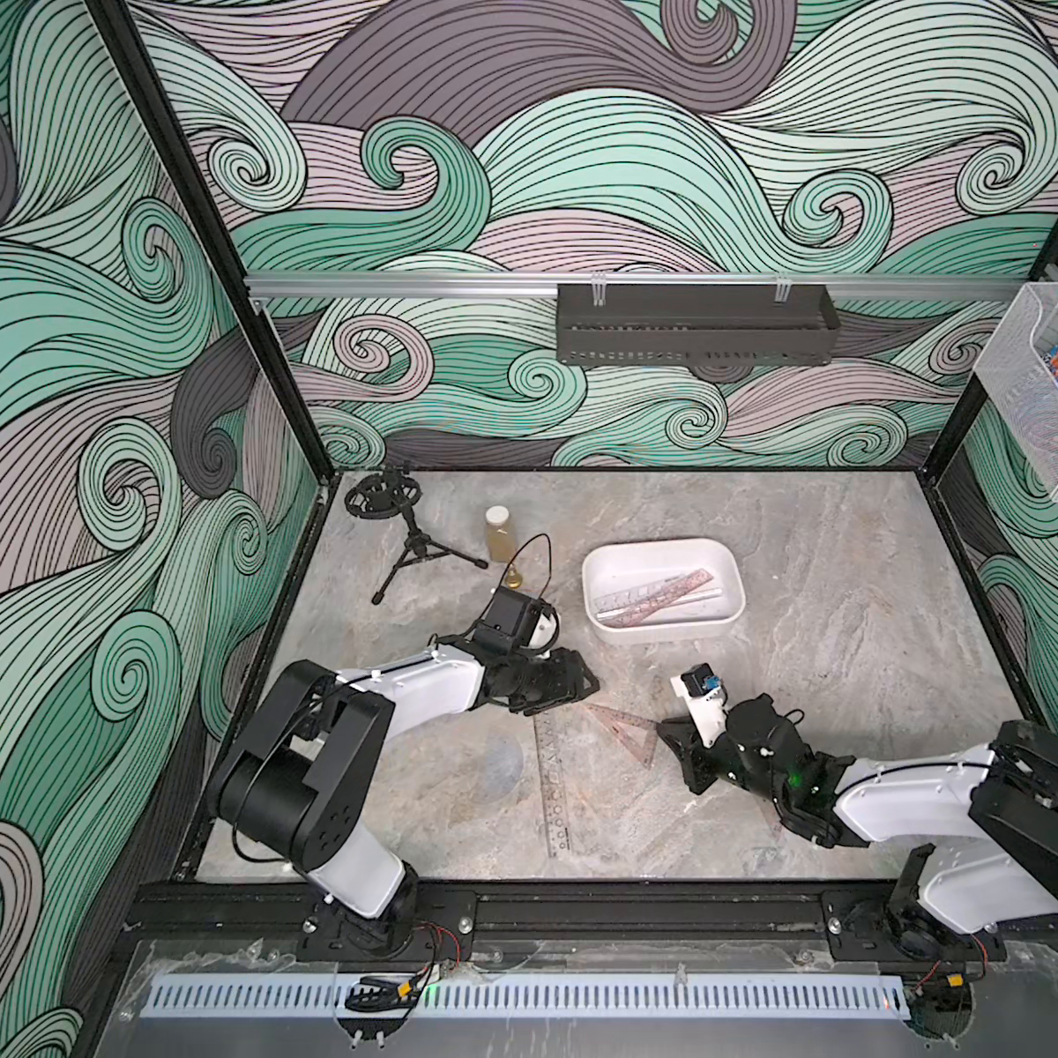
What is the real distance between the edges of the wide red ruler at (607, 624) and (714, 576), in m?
0.202
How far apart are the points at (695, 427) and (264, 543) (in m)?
0.785
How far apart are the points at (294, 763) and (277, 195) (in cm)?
78.1
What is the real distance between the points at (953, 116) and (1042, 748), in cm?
78.0
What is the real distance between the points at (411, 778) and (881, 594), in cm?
77.6
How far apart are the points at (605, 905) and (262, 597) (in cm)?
72.1
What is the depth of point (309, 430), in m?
1.177
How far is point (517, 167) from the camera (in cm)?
86.4
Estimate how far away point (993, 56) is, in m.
0.757
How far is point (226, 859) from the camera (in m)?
0.796
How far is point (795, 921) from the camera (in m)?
0.760
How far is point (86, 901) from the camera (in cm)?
69.6
